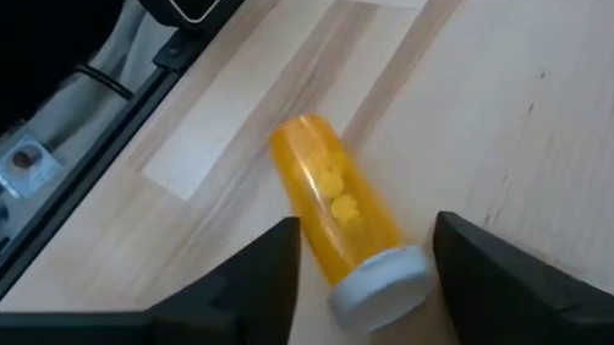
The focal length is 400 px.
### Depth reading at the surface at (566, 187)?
About 8.6 cm from the camera.

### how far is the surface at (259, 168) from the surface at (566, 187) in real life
They're about 8.3 cm apart.

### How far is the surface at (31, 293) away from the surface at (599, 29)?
approx 19.2 cm

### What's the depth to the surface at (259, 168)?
Roughly 12.4 cm.

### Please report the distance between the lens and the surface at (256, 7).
I'd estimate 15.6 cm.

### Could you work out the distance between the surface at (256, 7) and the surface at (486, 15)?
It comes to 8.7 cm.

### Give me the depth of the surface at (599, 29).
I'd estimate 9.7 cm.

